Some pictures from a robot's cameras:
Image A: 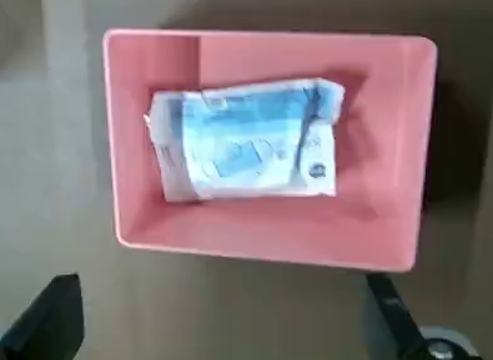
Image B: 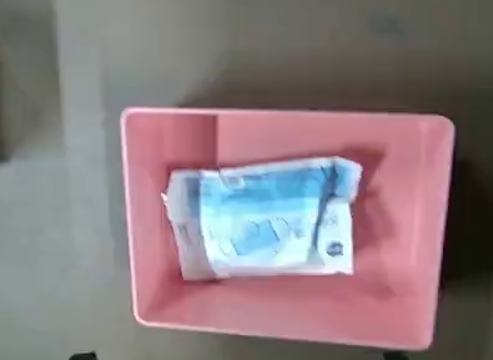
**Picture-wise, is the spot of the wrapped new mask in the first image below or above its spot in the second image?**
above

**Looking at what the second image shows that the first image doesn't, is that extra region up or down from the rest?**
up

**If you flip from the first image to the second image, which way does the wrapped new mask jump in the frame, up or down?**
down

